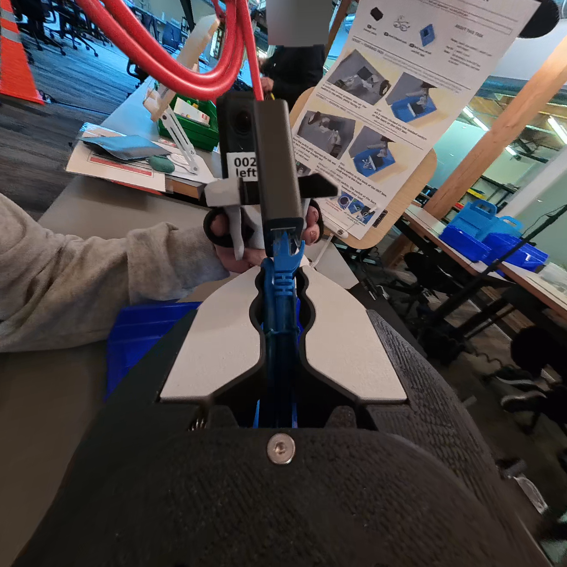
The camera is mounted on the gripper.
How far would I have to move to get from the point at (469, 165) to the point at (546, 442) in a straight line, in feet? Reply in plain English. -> Close to 7.8 ft.
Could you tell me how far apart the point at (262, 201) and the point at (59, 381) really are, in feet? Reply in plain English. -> My estimate is 1.1 ft.
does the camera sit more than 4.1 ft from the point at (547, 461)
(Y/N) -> Y
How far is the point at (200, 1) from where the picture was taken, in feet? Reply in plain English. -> Around 14.4 ft.
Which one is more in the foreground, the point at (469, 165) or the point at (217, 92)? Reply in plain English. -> The point at (217, 92), it seems.
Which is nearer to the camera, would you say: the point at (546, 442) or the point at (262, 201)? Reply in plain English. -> The point at (262, 201) is nearer the lens.
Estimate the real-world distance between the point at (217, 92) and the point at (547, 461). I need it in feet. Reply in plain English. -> I get 8.7 ft.
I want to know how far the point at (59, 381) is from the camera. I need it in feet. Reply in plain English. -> Roughly 0.9 ft.
